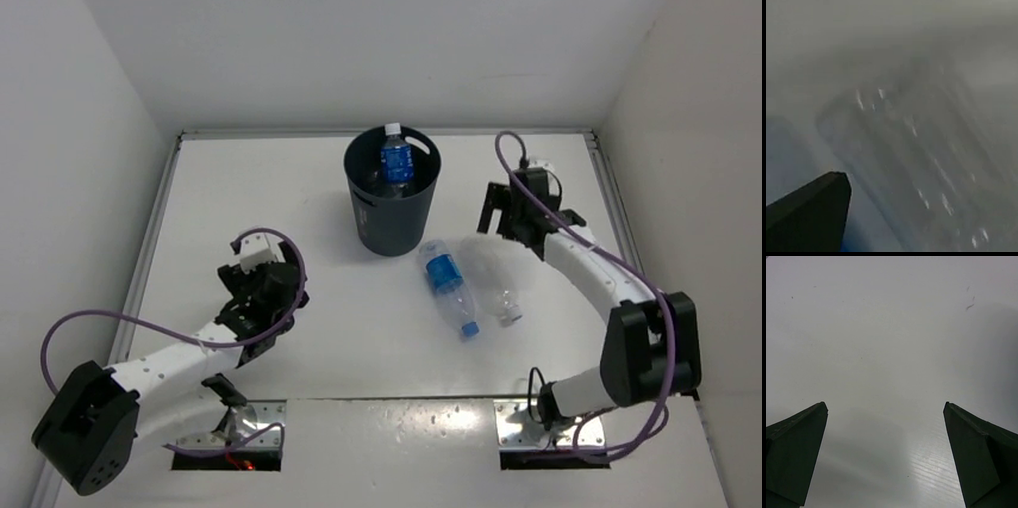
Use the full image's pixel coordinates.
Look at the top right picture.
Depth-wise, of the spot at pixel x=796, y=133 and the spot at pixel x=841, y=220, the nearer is the spot at pixel x=841, y=220.
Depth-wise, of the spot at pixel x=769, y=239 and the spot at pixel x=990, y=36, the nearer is the spot at pixel x=769, y=239.
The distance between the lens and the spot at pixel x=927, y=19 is 26.1 cm.
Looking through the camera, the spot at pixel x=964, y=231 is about 27.1 cm away.
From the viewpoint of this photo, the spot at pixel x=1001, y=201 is 26.2 cm away.
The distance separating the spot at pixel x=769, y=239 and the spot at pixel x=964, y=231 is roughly 18.1 cm.
